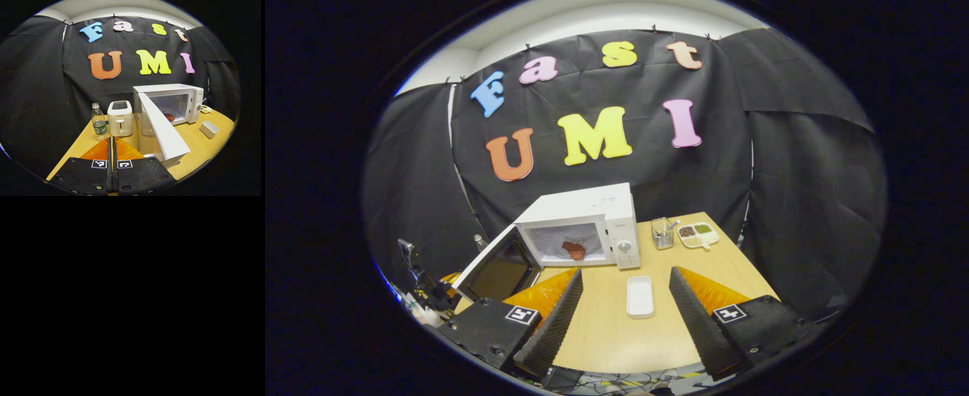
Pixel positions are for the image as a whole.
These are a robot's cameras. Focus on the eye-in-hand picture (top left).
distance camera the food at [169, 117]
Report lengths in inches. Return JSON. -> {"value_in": 19.0}
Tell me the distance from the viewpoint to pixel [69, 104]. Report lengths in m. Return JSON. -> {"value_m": 0.678}
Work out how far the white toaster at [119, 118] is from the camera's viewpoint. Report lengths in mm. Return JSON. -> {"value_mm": 398}
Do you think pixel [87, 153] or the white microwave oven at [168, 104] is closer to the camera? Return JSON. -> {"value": "pixel [87, 153]"}
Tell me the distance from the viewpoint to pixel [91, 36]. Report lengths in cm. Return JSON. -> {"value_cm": 64.4}
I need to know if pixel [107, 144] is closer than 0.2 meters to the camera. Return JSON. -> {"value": true}
